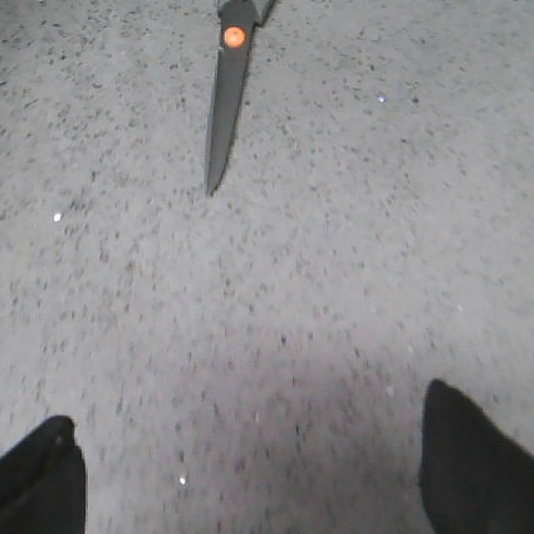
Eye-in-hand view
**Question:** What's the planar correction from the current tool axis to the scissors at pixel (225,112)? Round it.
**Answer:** left 1 in, up 2 in

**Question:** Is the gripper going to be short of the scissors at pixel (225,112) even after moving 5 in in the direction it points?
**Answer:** yes

